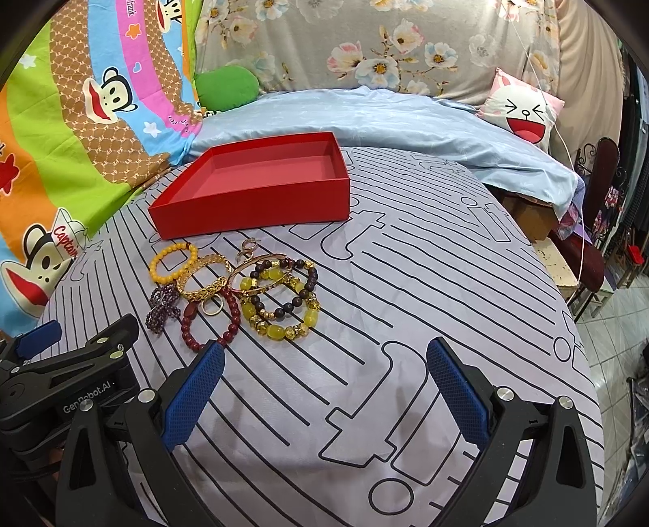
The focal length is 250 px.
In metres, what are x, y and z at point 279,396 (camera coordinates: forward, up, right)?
(0.147, -0.080, -0.030)

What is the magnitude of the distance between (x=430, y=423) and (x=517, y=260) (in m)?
0.207

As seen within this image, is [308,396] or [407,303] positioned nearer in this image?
[308,396]

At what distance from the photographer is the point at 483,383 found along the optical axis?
0.072 m

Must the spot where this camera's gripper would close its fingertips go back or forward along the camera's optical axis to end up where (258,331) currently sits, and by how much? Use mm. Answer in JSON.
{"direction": "forward", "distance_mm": 54}

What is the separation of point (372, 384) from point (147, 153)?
2.254ft

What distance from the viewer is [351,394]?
0.482ft

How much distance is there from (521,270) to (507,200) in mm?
464

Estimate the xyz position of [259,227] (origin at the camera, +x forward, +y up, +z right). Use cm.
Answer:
(27.7, 5.2, -7.6)

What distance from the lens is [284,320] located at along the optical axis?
192 millimetres

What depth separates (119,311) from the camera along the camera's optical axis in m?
0.198

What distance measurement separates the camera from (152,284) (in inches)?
8.86

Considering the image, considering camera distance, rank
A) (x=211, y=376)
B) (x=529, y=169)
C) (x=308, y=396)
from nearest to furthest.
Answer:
1. (x=211, y=376)
2. (x=308, y=396)
3. (x=529, y=169)

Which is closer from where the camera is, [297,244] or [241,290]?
[241,290]

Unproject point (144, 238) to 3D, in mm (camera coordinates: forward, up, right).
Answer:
(287, 48, -257)

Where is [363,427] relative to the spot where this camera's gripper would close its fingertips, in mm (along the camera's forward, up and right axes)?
(1, -57, 22)

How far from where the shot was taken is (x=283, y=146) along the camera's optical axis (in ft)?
1.389

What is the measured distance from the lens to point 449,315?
183 millimetres

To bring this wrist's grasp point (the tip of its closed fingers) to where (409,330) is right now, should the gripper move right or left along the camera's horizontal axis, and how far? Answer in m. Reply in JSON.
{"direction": "right", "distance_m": 0.061}

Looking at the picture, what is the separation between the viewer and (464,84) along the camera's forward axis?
2.828 ft

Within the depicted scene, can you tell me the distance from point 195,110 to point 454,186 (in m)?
0.917

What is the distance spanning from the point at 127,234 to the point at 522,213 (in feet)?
2.916

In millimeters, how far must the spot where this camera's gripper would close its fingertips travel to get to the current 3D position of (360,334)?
56

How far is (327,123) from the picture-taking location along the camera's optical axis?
537mm

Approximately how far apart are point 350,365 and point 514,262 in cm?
21.1

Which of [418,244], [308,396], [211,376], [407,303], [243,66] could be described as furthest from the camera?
[243,66]

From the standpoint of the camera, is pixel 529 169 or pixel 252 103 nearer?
pixel 529 169
